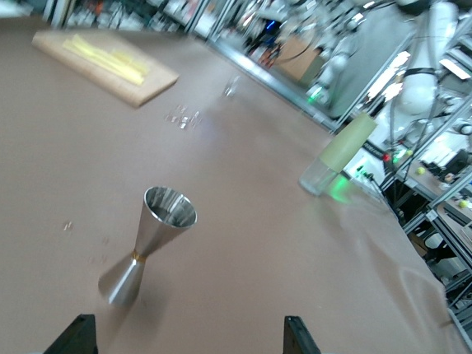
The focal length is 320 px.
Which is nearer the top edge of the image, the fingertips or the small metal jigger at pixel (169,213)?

the small metal jigger at pixel (169,213)

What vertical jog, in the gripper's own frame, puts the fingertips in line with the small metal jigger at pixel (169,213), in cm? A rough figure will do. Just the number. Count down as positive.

-4

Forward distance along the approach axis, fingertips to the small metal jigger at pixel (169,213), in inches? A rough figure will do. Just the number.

5

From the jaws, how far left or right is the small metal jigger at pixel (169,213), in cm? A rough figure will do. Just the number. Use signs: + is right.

-3

